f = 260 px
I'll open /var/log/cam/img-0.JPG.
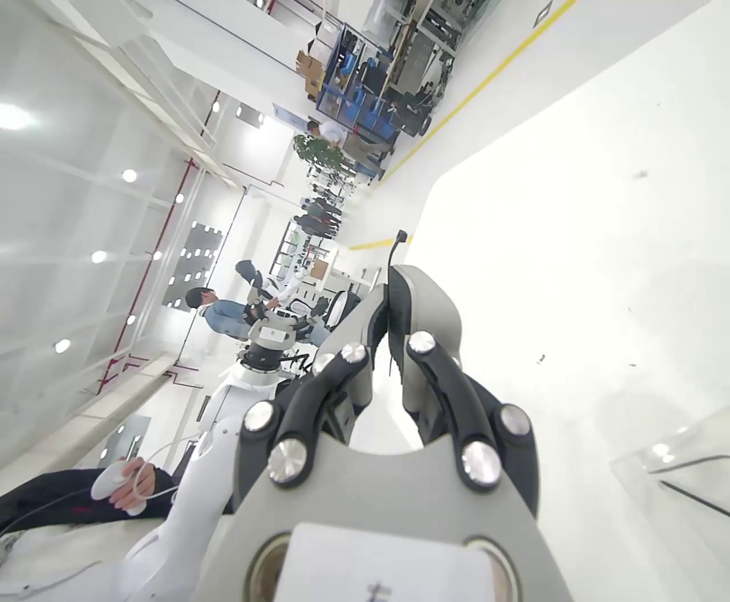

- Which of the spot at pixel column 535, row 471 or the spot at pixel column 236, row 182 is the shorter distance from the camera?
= spot at pixel column 535, row 471
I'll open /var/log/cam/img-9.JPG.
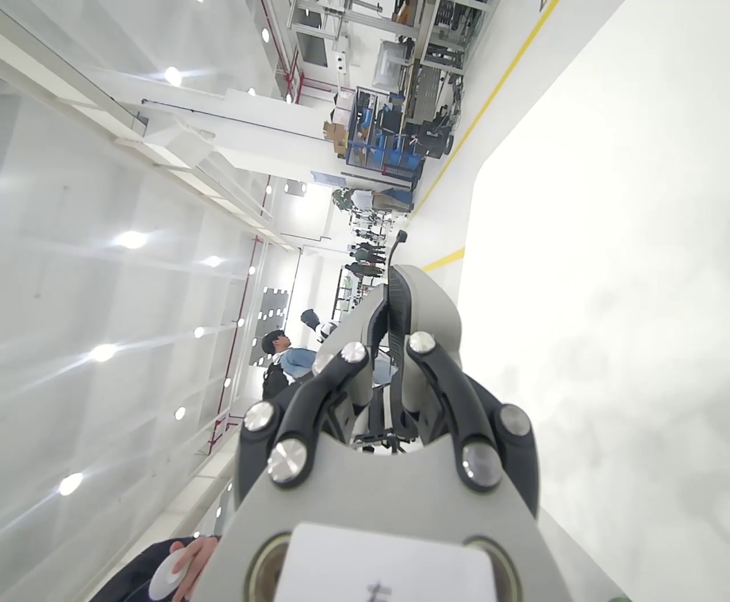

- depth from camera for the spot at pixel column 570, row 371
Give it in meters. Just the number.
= 0.28
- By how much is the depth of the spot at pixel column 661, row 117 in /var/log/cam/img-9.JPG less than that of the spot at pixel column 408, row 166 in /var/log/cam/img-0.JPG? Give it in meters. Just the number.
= 3.42
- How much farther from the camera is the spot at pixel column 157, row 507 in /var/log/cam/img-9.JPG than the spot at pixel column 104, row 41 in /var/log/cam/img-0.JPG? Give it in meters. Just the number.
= 1.64
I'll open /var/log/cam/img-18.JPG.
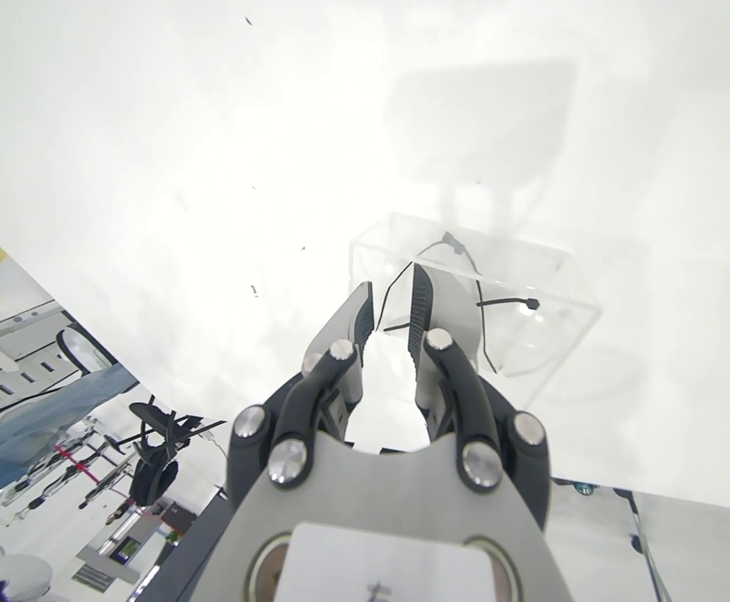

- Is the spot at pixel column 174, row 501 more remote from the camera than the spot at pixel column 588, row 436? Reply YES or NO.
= YES.
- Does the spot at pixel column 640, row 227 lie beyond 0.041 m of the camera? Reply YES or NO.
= YES.
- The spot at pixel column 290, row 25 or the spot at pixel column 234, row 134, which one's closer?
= spot at pixel column 290, row 25
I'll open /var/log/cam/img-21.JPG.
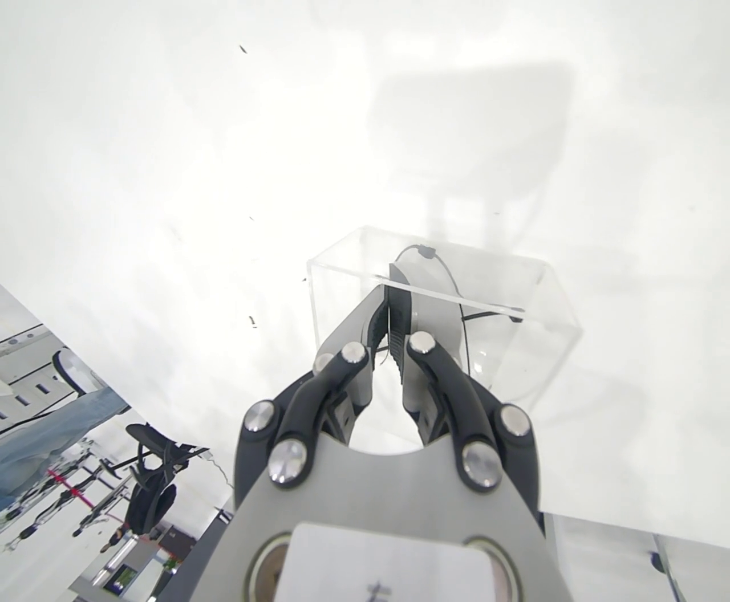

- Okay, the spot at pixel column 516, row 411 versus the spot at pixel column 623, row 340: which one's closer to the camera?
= spot at pixel column 516, row 411
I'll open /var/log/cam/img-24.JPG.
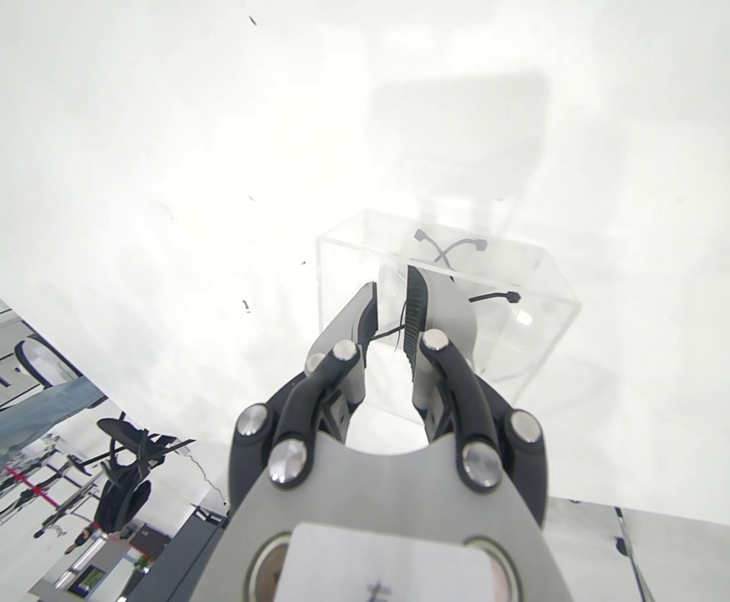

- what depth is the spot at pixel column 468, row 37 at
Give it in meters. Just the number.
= 0.09
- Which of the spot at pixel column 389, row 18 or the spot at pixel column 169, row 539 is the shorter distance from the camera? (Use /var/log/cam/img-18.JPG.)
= spot at pixel column 389, row 18
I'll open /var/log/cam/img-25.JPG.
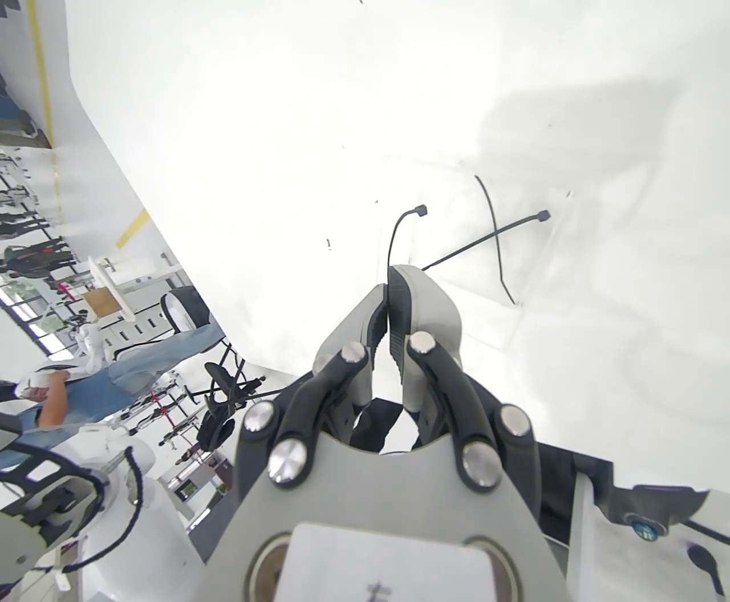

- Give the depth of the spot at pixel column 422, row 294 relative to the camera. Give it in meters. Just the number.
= 0.10
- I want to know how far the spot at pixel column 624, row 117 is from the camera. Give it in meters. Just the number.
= 0.11
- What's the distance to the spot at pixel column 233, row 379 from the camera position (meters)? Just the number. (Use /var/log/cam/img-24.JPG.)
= 0.27
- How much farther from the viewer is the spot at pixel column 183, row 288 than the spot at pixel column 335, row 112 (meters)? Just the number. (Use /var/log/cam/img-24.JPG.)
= 0.10
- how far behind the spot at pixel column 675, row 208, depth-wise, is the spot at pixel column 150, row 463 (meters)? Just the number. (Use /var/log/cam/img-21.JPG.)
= 2.01
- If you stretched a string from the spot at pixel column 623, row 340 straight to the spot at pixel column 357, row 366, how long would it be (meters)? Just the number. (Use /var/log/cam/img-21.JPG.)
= 0.12
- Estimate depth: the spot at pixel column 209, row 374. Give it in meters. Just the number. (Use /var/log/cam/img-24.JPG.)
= 0.28
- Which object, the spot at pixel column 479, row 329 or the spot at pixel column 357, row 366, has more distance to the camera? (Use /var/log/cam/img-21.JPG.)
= spot at pixel column 479, row 329
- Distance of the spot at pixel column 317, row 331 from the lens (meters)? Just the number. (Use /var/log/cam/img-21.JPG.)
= 0.18
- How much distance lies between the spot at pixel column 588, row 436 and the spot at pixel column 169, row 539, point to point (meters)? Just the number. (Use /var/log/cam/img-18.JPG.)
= 6.37
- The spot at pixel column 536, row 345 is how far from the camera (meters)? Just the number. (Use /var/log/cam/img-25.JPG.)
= 0.18
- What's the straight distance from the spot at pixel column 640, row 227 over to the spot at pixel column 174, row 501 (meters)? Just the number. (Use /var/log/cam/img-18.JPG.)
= 6.57
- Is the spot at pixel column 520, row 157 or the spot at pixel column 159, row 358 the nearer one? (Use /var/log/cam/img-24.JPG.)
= spot at pixel column 520, row 157
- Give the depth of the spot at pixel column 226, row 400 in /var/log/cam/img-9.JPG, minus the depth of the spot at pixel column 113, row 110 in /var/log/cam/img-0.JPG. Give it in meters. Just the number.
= 2.31
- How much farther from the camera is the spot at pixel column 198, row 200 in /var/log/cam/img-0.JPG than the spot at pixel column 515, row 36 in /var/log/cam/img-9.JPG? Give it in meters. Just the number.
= 4.33
